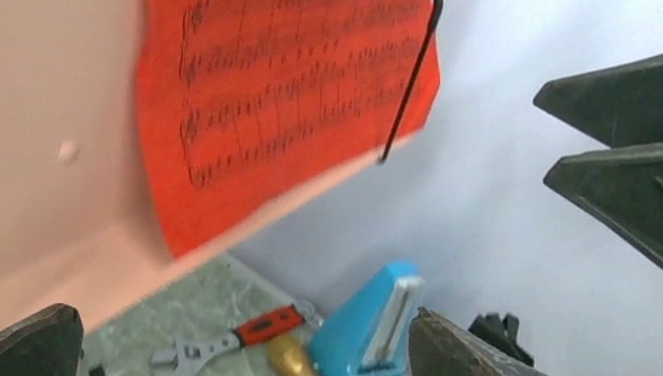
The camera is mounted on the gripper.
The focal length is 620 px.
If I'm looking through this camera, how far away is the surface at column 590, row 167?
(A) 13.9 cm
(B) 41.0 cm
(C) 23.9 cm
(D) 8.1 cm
C
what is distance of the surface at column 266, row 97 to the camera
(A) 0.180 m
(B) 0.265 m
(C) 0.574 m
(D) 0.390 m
B
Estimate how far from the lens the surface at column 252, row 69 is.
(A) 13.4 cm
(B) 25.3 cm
B
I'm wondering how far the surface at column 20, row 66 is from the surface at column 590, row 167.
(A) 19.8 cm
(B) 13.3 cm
A
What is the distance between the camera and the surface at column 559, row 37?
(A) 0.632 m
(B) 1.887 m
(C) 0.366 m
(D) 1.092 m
A
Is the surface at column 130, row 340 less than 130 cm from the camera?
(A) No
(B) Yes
B
